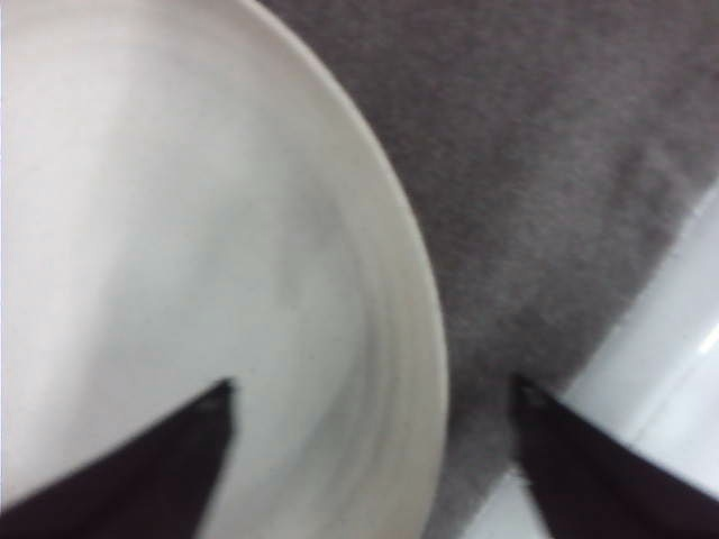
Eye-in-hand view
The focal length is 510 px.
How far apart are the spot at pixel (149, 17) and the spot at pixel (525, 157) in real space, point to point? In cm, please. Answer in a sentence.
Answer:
They're about 9.9cm apart.
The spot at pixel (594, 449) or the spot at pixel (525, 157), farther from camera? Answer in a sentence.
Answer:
The spot at pixel (525, 157) is farther.
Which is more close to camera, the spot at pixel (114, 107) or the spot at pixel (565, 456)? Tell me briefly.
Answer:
The spot at pixel (565, 456), I think.
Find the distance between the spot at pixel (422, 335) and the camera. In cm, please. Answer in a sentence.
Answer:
It's 12.3cm away.
